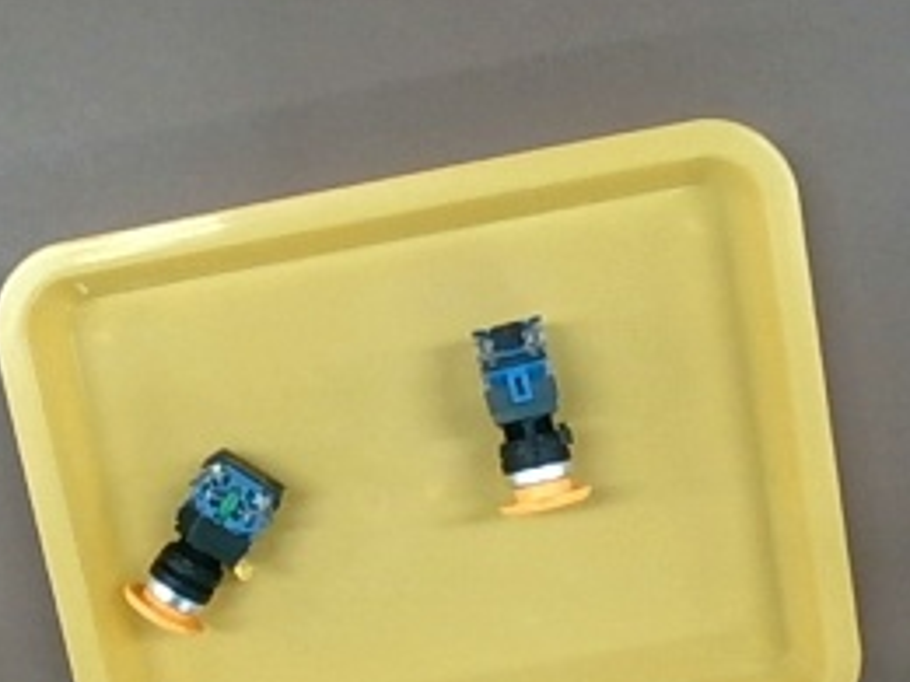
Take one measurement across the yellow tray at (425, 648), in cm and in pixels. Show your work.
True size ~ 33.4 cm
Edge pixels: (46, 559), (828, 417)
Size in the image = sqrt((828 - 46)**2 + (559 - 417)**2) = 795 px
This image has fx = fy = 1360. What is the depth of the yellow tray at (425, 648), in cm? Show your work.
Distance = focal length * true size / size in the image = 1360 * 33.4 / 795 = 57.1 cm
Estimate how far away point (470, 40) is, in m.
0.560
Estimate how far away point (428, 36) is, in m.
0.560
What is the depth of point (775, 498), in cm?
58.5
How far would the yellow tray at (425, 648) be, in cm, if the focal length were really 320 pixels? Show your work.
Distance = focal length * true size / size in the image = 320 * 33.4 / 795 = 13.4 cm
